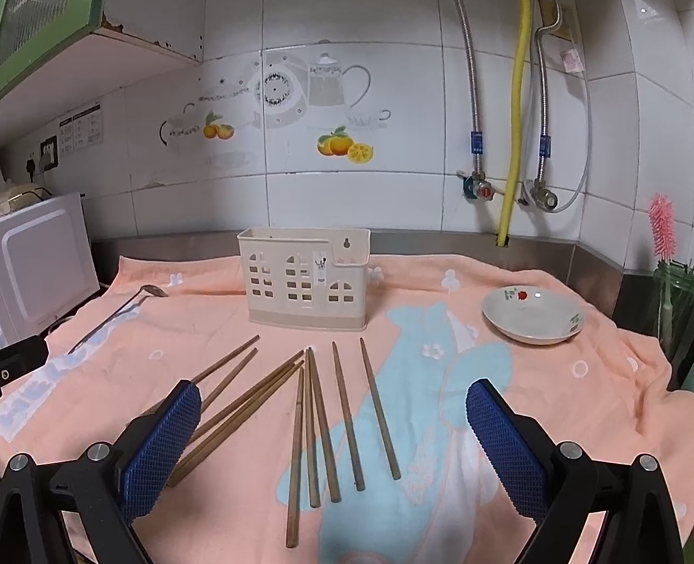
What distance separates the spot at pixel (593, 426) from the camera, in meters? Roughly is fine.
0.27 m from the camera.

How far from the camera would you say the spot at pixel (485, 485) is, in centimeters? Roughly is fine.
23 cm from the camera.

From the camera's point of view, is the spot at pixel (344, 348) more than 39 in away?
no

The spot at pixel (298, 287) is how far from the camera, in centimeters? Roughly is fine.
It's roughly 48 cm from the lens.

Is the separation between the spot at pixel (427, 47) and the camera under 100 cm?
yes

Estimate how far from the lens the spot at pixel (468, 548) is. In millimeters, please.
It's roughly 179 mm from the lens.

